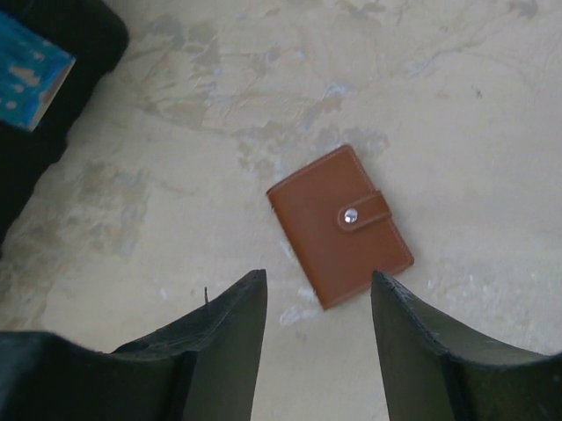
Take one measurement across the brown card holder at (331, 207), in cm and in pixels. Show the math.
True size ≈ 7.9 cm
Edges: (292, 249), (385, 201)
Size in pixels = √((385 − 292)² + (249 − 201)²) = 105 px
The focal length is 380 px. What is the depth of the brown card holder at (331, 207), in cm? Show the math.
Depth = focal length × true size / size in pixels = 380 × 7.9 / 105 = 28.6 cm
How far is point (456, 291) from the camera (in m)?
0.285
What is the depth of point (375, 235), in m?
0.282
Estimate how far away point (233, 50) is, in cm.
33.9
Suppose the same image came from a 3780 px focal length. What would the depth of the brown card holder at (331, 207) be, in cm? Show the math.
Depth = focal length × true size / size in pixels = 3780 × 7.9 / 105 = 284.4 cm
